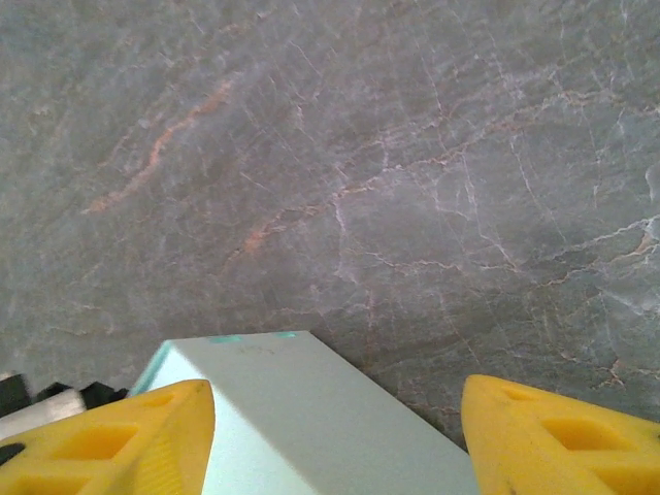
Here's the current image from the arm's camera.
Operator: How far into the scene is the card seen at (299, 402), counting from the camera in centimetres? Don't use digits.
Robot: fifteen centimetres
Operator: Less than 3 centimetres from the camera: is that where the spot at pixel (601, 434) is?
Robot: no
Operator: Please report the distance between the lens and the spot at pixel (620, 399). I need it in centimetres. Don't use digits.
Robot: sixteen centimetres
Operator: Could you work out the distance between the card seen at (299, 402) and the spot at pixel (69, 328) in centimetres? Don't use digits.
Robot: twenty-nine centimetres
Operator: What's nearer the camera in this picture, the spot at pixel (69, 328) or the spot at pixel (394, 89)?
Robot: the spot at pixel (394, 89)
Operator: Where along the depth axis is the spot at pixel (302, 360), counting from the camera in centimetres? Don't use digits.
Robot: eighteen centimetres
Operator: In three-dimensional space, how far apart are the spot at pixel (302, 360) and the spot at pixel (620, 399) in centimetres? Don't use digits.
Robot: thirteen centimetres
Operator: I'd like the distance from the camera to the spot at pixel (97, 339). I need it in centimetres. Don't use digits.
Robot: thirty-two centimetres
